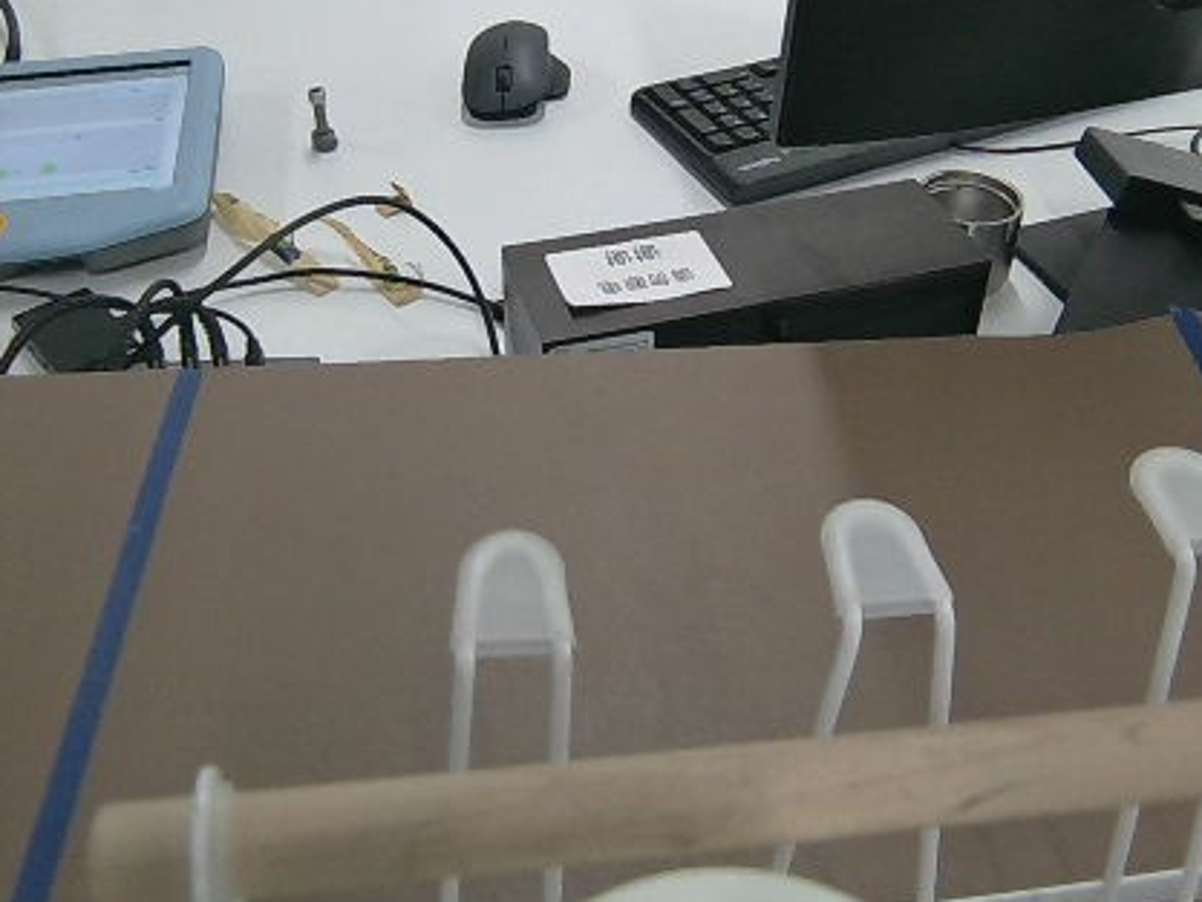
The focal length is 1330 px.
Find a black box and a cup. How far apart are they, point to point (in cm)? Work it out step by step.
Black box: pixel (848, 263), depth: about 64.8 cm
Cup: pixel (987, 206), depth: about 73.1 cm
Gap in the image plane: about 9.7 cm
Depth gap = 73.1 - 64.8 = 8.3 cm
Straight-line distance = sqrt(gap in the image plane^2 + depth gap^2) = sqrt(9.7^2 + 8.3^2) = 12.8 cm
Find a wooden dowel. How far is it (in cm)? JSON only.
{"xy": [699, 802], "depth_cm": 18.0}
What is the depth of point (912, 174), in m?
0.835
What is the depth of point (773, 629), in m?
0.420
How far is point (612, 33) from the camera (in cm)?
100.4
